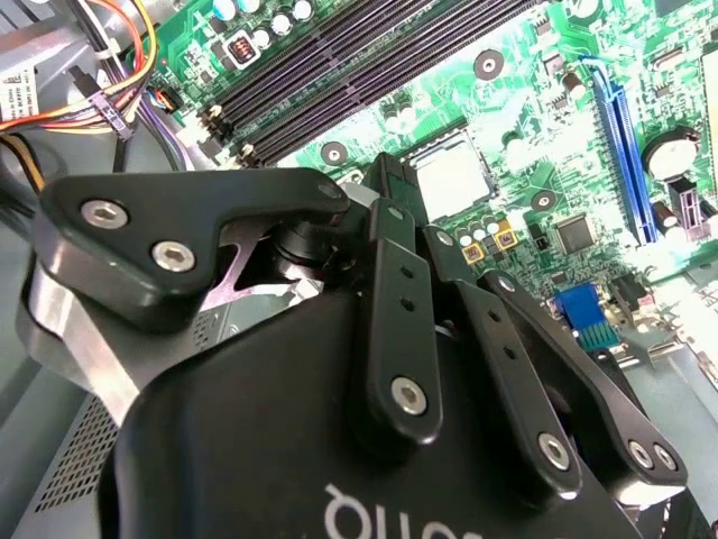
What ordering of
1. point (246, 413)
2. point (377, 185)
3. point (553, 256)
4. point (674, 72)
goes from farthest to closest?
point (553, 256) > point (674, 72) > point (377, 185) > point (246, 413)

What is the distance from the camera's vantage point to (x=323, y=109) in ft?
0.612

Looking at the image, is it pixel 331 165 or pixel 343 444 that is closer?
pixel 343 444

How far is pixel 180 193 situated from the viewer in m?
0.088

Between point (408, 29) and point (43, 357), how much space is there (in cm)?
16.2

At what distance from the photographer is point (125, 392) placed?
68 mm

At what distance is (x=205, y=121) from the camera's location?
181 mm

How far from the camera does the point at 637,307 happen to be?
236 millimetres

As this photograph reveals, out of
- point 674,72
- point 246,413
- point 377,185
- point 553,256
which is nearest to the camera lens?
point 246,413

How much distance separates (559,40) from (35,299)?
0.193m

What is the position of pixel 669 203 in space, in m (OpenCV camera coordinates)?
(0.158, -0.032, 0.222)

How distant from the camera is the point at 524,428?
0.074m

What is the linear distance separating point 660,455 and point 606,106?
0.459ft

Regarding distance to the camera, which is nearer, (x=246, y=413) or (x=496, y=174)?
(x=246, y=413)

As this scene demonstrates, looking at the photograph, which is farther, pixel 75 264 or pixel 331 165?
pixel 331 165

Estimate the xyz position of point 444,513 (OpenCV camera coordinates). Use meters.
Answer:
(0.013, 0.035, 0.063)

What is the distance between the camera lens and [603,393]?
10.4cm

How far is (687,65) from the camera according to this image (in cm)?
18.0

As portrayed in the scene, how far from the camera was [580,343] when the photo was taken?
0.248 m

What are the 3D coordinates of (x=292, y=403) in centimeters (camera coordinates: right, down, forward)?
(-1.0, 2.0, 6.6)

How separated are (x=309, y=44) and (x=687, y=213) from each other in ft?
0.632

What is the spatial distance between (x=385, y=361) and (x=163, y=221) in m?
0.046

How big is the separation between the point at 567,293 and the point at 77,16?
0.265m
